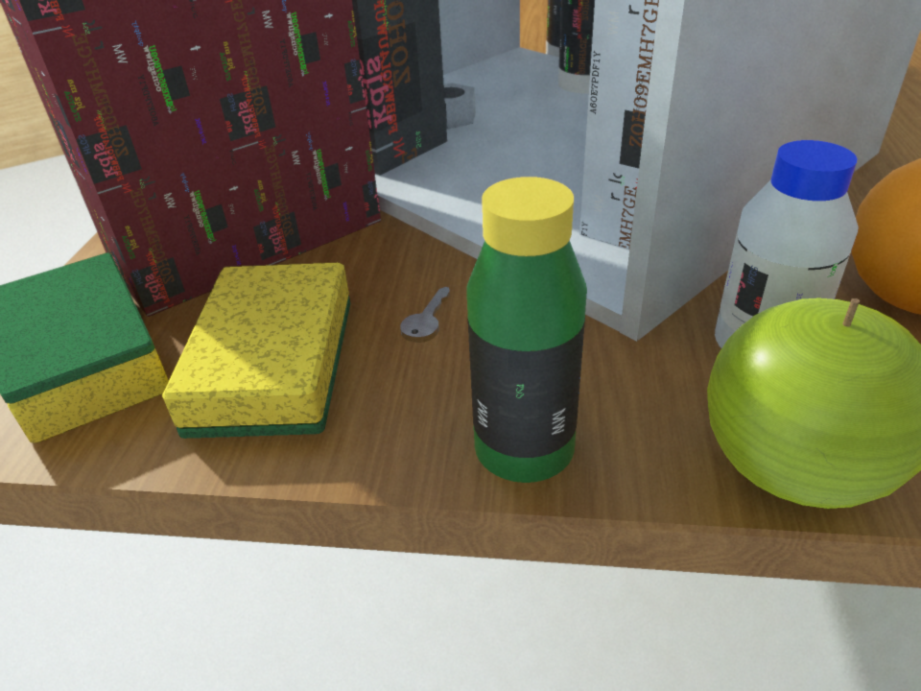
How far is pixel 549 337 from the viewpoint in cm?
24.4

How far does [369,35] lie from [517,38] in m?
0.30

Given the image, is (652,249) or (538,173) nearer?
(652,249)

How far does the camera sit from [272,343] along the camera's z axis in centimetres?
32.6

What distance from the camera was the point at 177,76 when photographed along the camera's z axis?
1.124 ft

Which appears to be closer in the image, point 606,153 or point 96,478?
point 96,478

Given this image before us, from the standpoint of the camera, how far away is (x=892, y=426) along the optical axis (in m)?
0.23

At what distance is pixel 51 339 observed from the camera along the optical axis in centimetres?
32.9

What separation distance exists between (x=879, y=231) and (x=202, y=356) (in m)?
0.32

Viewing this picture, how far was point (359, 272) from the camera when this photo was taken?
1.373 ft

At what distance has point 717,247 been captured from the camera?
1.235 feet

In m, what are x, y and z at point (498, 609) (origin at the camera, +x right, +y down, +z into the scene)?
(0.060, 0.418, 1.127)

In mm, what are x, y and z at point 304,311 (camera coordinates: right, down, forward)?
(-75, -16, 344)

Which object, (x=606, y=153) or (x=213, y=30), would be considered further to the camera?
(x=606, y=153)

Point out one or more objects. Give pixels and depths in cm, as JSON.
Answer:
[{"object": "key", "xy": [424, 321], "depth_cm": 37.2}, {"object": "sponge", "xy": [262, 353], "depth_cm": 32.1}]

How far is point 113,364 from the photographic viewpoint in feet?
1.05

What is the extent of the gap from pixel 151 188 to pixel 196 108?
0.151 ft

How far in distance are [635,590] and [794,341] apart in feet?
3.26
